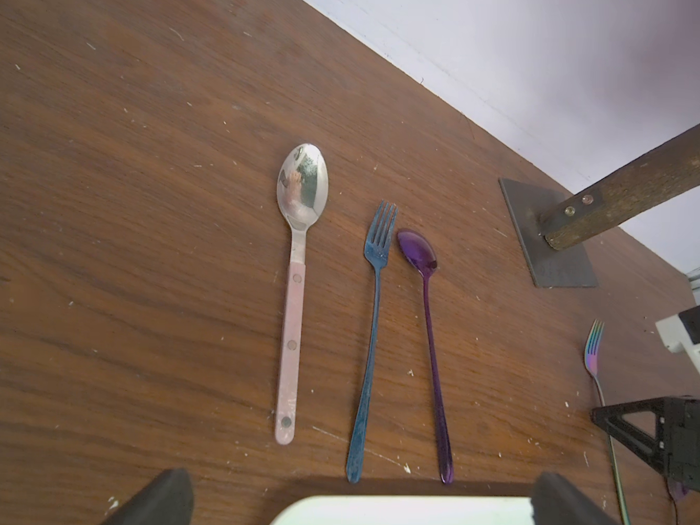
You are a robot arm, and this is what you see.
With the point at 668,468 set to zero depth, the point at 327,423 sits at -4.7 cm.
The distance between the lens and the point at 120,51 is 29.7 cm.
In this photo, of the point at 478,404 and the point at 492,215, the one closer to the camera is the point at 478,404.
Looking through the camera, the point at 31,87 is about 25.1 cm away.
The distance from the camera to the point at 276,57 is 38.7 cm.
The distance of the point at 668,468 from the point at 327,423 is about 30.6 cm.
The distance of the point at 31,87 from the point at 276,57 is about 21.5 cm.
